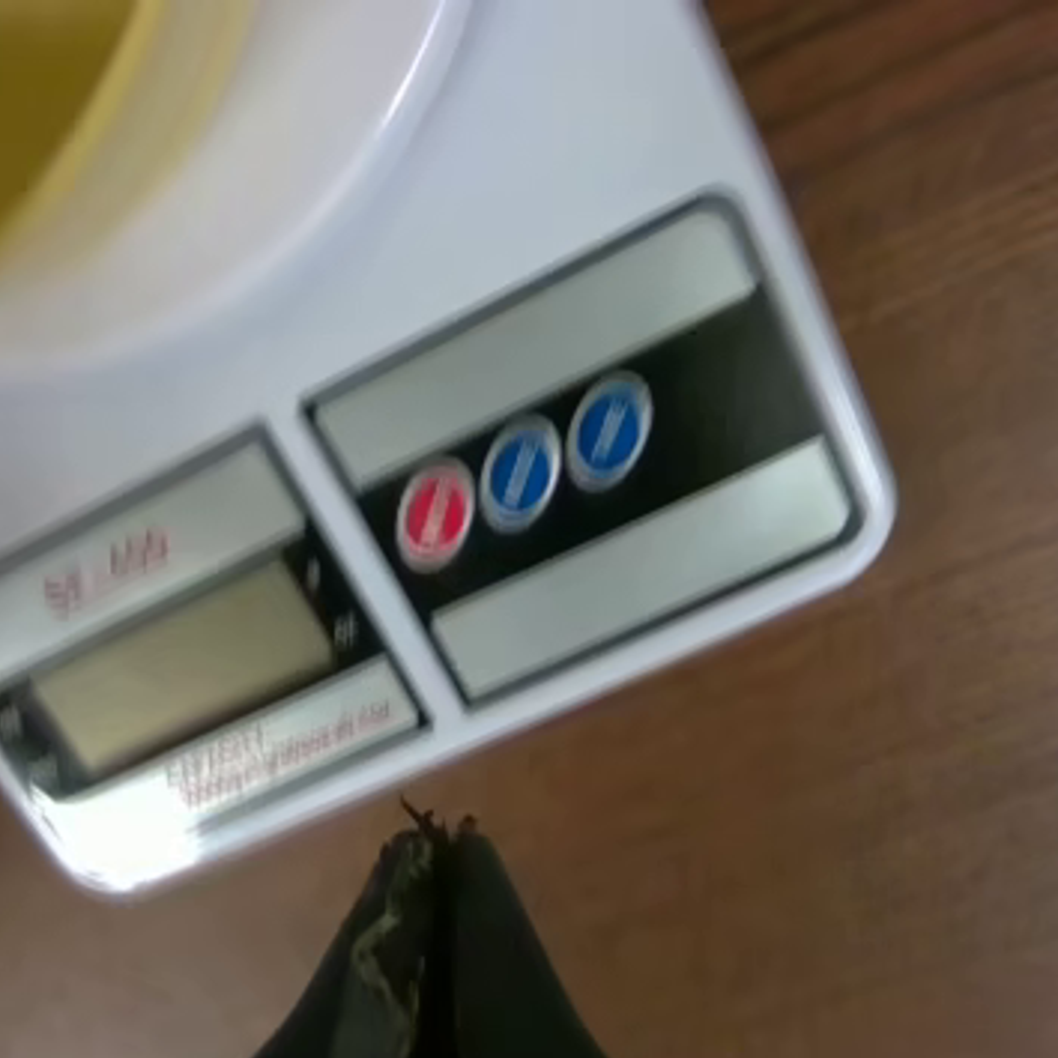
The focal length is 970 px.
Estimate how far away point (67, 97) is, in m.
0.12
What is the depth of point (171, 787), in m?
0.16
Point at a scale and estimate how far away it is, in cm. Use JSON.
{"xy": [360, 467], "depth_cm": 14.7}
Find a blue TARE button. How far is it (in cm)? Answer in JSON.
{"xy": [614, 413], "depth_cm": 14.2}
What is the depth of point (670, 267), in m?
0.14
